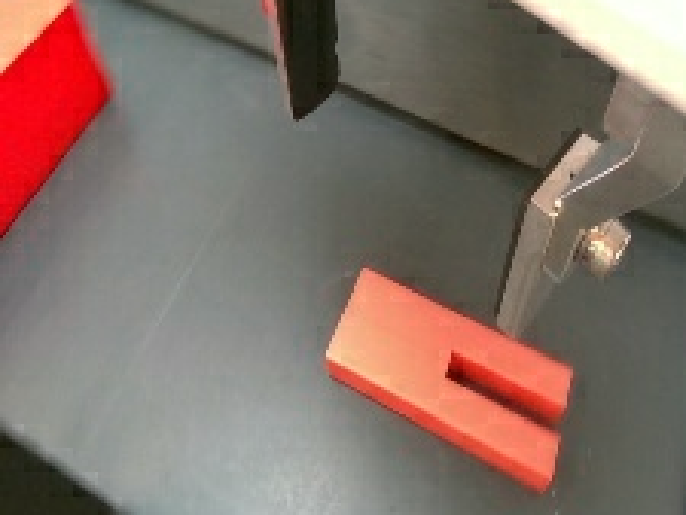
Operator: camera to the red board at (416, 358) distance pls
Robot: The camera is separated from the red board at (416, 358) by 8.2 inches.
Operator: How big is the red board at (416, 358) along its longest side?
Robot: The length of the red board at (416, 358) is about 3.9 inches.
